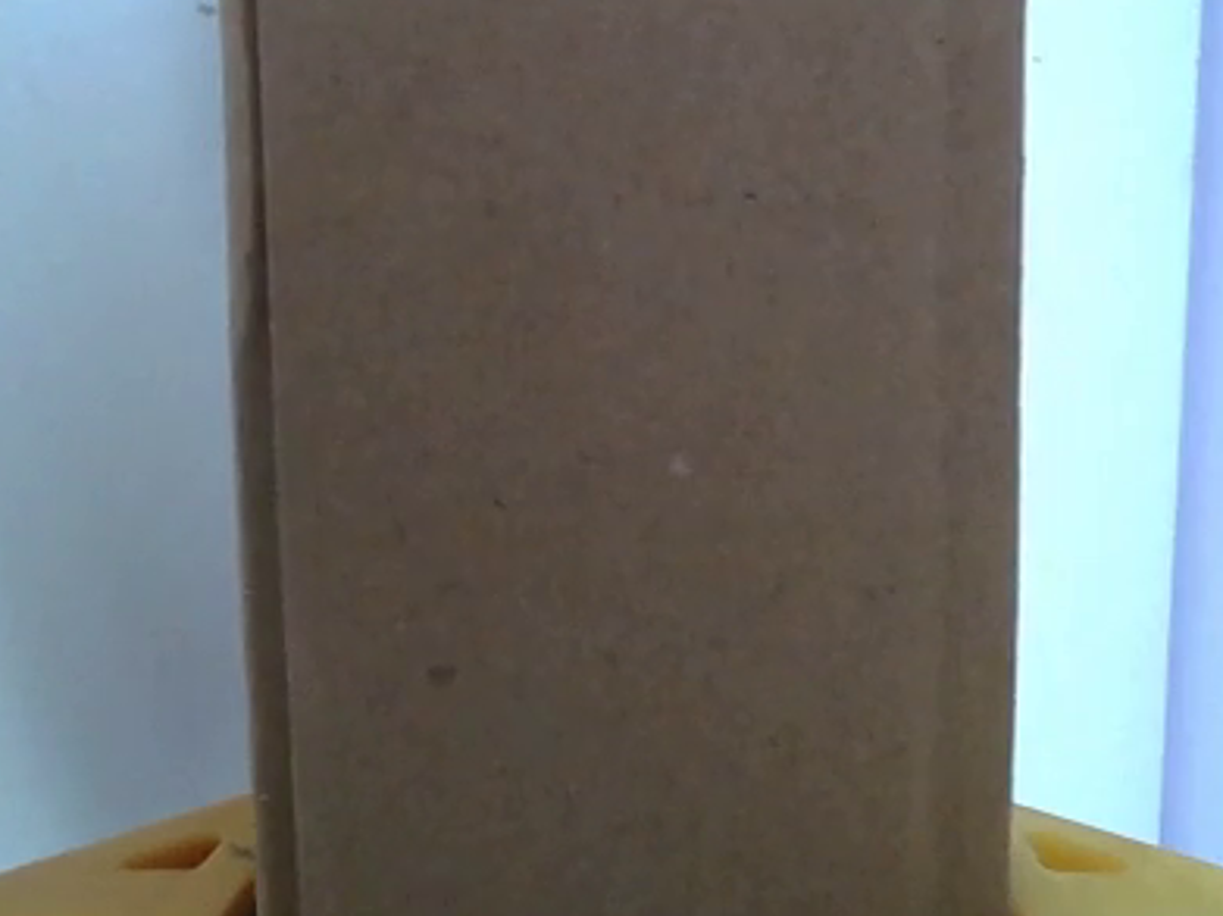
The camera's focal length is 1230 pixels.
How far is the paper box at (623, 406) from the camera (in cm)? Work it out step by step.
Physical size ≈ 4.3 cm
Endpoints: (236, 406), (1018, 406)
Size in pixels = 1018 - 236 = 782 px
Depth = focal length × physical size / size in pixels = 1230 × 4.3 / 782 = 6.8 cm
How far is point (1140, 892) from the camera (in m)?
0.074
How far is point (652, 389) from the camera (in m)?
0.066
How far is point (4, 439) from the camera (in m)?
0.143
